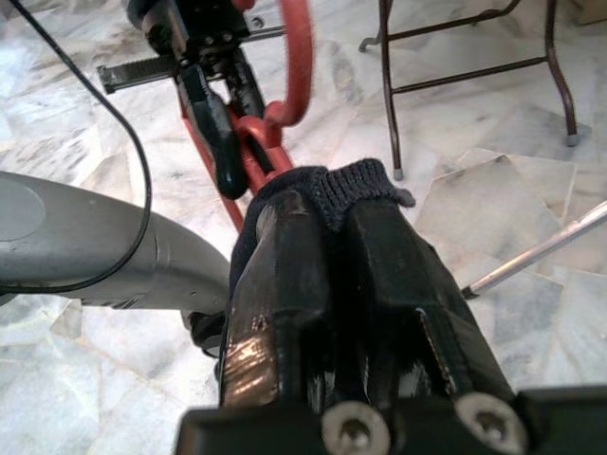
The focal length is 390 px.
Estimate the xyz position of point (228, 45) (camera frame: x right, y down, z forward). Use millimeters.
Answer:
(-43, -100, 216)

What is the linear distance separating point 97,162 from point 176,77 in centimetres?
127.5

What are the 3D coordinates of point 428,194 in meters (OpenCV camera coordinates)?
(0.330, -0.073, 1.017)

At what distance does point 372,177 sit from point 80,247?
0.245 m

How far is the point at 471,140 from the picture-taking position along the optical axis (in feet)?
3.567

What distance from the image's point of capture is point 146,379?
89.0 centimetres

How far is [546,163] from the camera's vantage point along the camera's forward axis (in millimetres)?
1003

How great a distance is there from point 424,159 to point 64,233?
0.984 metres

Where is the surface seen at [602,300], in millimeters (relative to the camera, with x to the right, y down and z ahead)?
(636, 166, 809)

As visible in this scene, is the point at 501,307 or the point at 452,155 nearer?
the point at 501,307

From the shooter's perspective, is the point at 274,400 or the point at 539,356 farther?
the point at 539,356

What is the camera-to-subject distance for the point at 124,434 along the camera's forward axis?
2.742 feet

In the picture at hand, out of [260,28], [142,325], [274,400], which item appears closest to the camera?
[274,400]

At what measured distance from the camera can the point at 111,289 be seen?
29.0 cm

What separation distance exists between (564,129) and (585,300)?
0.502m

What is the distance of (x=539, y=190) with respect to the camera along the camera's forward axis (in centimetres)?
96.5

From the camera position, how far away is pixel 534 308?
32.31 inches

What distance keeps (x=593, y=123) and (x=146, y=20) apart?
1.220 metres

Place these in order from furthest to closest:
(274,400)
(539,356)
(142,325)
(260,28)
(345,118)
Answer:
(345,118), (142,325), (539,356), (260,28), (274,400)

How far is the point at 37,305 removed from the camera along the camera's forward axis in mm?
1052

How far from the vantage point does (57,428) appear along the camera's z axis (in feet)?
2.860
